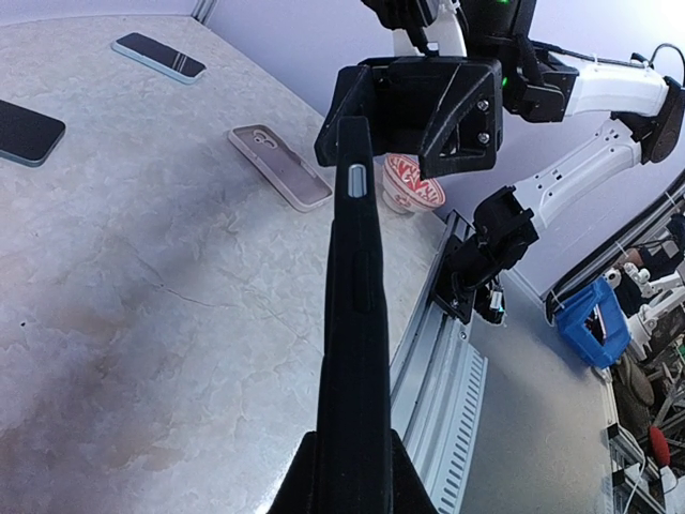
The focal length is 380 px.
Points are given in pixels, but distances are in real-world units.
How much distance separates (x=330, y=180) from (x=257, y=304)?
263mm

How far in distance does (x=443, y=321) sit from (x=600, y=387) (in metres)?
0.53

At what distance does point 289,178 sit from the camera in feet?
1.52

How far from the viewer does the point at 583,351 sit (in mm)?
662

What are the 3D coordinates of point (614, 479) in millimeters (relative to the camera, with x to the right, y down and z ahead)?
(475, 388, 462)

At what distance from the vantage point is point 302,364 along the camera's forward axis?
12.10 inches

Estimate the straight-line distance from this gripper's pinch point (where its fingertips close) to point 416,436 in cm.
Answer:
26.2

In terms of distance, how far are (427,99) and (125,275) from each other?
25.3 centimetres

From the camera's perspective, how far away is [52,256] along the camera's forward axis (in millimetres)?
227

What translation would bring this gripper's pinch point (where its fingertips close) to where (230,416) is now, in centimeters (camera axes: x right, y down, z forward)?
(-8.1, 6.1, 14.9)

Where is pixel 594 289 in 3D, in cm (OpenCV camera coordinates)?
(50.8, 6.5, 65.0)

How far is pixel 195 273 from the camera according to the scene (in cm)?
30.1

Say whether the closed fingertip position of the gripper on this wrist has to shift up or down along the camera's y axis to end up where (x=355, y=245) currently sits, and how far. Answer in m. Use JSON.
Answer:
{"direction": "up", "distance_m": 0.054}

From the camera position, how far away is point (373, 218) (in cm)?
10.0

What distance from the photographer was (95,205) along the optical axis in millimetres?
278

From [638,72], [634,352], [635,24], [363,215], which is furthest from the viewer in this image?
[634,352]

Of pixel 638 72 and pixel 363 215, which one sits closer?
pixel 363 215

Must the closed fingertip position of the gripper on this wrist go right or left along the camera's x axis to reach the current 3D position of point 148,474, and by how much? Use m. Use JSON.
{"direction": "left", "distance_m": 0.121}

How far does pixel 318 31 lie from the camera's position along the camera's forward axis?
673 millimetres

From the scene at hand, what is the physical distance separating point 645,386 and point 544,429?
2.74m

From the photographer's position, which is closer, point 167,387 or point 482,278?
point 167,387

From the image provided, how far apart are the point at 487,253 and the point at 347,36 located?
495 millimetres

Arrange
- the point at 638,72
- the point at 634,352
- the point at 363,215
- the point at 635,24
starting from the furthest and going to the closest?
the point at 634,352, the point at 635,24, the point at 638,72, the point at 363,215

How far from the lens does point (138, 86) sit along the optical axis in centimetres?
41.4

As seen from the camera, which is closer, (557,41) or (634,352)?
(557,41)

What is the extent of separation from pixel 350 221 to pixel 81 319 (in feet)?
0.74

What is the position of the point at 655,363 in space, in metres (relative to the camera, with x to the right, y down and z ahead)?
(2.695, 0.915, 2.401)
